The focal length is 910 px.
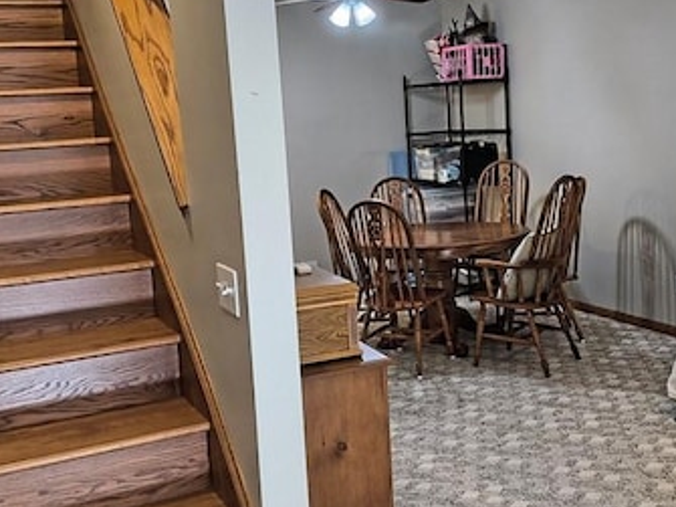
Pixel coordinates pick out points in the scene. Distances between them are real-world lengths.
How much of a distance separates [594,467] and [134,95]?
7.26ft

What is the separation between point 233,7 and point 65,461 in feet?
3.81

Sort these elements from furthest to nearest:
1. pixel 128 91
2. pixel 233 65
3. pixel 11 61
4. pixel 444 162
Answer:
pixel 444 162 > pixel 11 61 > pixel 128 91 > pixel 233 65

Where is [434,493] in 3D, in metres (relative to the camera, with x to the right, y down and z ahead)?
(0.36, 0.88, 3.41)

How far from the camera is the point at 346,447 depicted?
2.67 meters

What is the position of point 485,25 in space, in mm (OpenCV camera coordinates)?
(1084, -1678, 6580)

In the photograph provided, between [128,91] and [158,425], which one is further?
[128,91]

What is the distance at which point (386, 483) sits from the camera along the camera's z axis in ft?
8.98

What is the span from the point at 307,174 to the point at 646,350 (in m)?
3.15

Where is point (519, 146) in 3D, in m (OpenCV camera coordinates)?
(1.33, -0.78, 6.58)

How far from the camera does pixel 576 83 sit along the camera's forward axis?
5.89m

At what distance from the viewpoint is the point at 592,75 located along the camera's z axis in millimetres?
5723

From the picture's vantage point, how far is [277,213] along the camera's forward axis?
77.8 inches

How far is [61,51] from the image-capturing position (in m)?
3.41

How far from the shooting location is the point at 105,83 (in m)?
3.16

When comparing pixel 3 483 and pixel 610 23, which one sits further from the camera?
pixel 610 23

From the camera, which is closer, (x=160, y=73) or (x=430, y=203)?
(x=160, y=73)

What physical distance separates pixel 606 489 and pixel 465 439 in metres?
0.75

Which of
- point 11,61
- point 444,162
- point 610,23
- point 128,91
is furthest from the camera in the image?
point 444,162

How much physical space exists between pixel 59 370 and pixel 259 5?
1.16 metres

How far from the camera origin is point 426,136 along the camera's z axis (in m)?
7.40

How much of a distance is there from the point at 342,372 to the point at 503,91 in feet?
14.7

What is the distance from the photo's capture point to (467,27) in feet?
22.1
